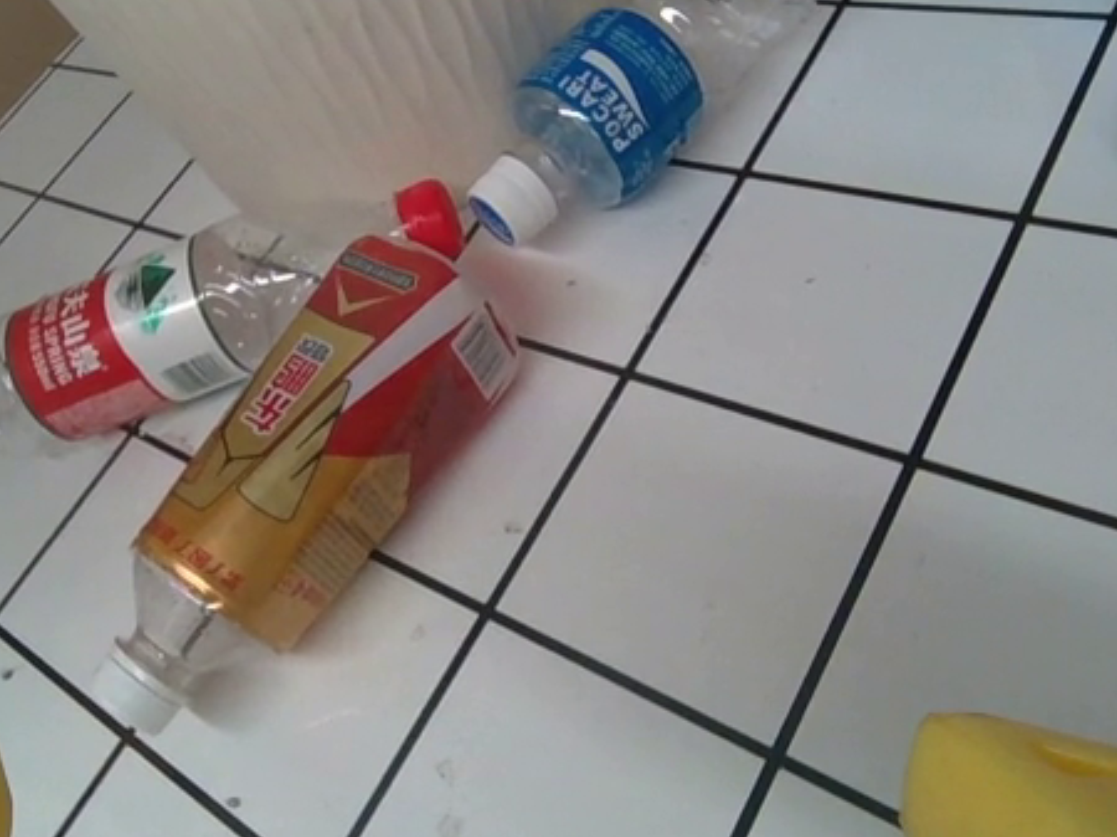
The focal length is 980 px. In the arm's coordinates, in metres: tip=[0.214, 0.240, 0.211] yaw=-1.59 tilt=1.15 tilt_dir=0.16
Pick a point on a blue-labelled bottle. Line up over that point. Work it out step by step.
Blue-labelled bottle: pixel (644, 65)
Spot straight below the gripper: below the image
Error right in the image: about 0.029 m
Error up in the image: about 0.287 m
Image right, in the arm's axes = (cos(yaw), sin(yaw)) = (cos(-1.59), sin(-1.59)) = (-0.019, -1.000)
Image up, in the arm's axes = (-sin(yaw), cos(yaw)) = (1.000, -0.019)
Move = error right * image right + error up * image up = 0.029 * (-0.019, -1.000) + 0.287 * (1.000, -0.019) = (0.286, -0.034) m
New position = tip + move = (0.214, 0.240) + (0.286, -0.034) = (0.500, 0.206) m
Distance to move = sqrt(0.286^2 + (-0.034)^2) = 0.288 m
Lined up to begin with (within 0.02 m)? 0.288 >= 0.02, so no
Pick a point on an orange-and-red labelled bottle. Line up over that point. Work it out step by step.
Orange-and-red labelled bottle: pixel (309, 465)
Spot straight below the gripper: below the image
Error right in the image: about -0.100 m
Error up in the image: about 0.147 m
Image right, in the arm's axes = (cos(yaw), sin(yaw)) = (cos(-1.59), sin(-1.59)) = (-0.019, -1.000)
Image up, in the arm's axes = (-sin(yaw), cos(yaw)) = (1.000, -0.019)
Move = error right * image right + error up * image up = -0.100 * (-0.019, -1.000) + 0.147 * (1.000, -0.019) = (0.149, 0.097) m
New position = tip + move = (0.214, 0.240) + (0.149, 0.097) = (0.363, 0.337) m
Distance to move = sqrt(0.149^2 + 0.097^2) = 0.178 m
Lined up to begin with (within 0.02 m)? 0.178 >= 0.02, so no
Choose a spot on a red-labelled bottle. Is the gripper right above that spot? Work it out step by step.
Red-labelled bottle: pixel (122, 339)
Spot straight below the gripper: below the image
Error right in the image: about -0.188 m
Error up in the image: about 0.230 m
Image right, in the arm's axes = (cos(yaw), sin(yaw)) = (cos(-1.59), sin(-1.59)) = (-0.019, -1.000)
Image up, in the arm's axes = (-sin(yaw), cos(yaw)) = (1.000, -0.019)
Move = error right * image right + error up * image up = -0.188 * (-0.019, -1.000) + 0.230 * (1.000, -0.019) = (0.234, 0.184) m
New position = tip + move = (0.214, 0.240) + (0.234, 0.184) = (0.448, 0.424) m
Distance to move = sqrt(0.234^2 + 0.184^2) = 0.298 m
Lined up (within 0.02 m)? 0.298 >= 0.02, so no
